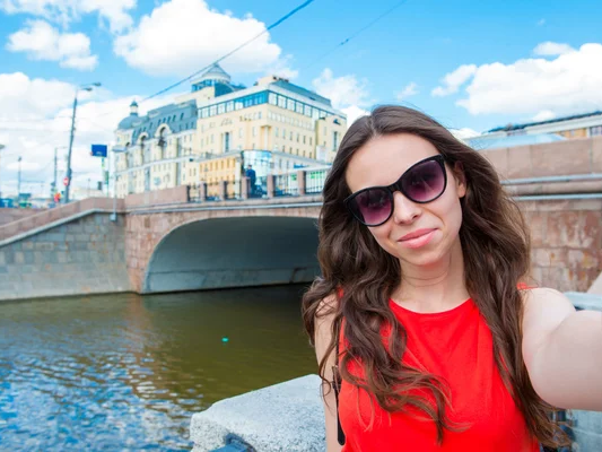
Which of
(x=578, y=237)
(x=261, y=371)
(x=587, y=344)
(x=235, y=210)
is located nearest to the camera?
(x=587, y=344)

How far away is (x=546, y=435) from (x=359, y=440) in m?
0.44

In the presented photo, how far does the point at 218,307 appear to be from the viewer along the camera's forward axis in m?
17.0

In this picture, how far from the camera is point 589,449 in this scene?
2743 millimetres

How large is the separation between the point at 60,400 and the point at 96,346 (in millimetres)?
3527

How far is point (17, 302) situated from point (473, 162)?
19.1 meters

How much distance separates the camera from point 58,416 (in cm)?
758

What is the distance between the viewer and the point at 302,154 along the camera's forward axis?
2218 inches

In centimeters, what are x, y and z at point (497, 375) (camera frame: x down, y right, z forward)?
(35, 46, 117)

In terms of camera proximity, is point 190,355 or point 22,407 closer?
point 22,407

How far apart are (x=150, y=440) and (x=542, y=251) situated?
6.29 metres

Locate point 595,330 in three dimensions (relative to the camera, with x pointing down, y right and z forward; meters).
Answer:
(0.17, 0.48, 0.81)

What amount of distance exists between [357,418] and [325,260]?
0.53m

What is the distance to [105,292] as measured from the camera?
19.7m

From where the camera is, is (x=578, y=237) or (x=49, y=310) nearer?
(x=578, y=237)

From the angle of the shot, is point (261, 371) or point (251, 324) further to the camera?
point (251, 324)

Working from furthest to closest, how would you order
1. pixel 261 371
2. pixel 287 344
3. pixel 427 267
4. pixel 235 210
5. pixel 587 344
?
pixel 235 210 → pixel 287 344 → pixel 261 371 → pixel 427 267 → pixel 587 344

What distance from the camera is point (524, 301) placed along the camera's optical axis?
127cm

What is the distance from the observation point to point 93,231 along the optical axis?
20.2 meters

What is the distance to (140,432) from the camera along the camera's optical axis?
704 cm

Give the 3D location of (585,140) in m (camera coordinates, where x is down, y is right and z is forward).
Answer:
(-1.20, 4.02, 7.05)

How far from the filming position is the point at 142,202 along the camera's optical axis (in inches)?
800

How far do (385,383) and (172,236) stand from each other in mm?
18696
